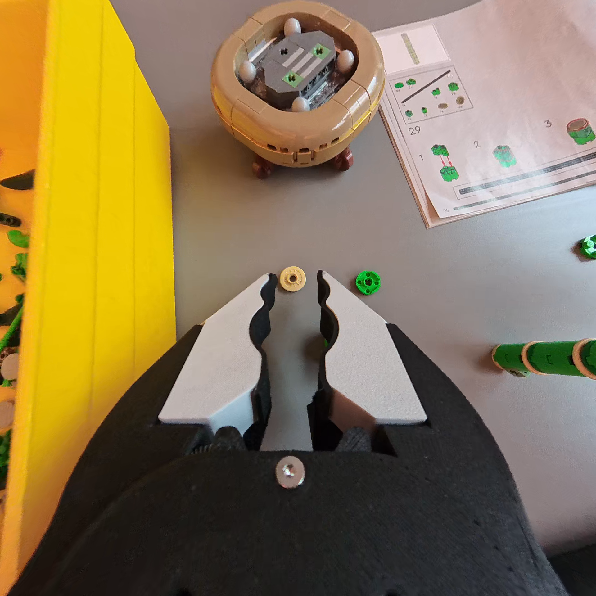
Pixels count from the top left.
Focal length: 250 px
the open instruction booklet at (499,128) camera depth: 186 millimetres.
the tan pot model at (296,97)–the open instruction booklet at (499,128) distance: 159 millimetres.
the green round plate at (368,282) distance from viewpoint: 168 millimetres.
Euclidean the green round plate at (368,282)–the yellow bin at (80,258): 147 millimetres.
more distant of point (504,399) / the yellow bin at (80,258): Point (504,399).
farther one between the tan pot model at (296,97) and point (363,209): Point (363,209).
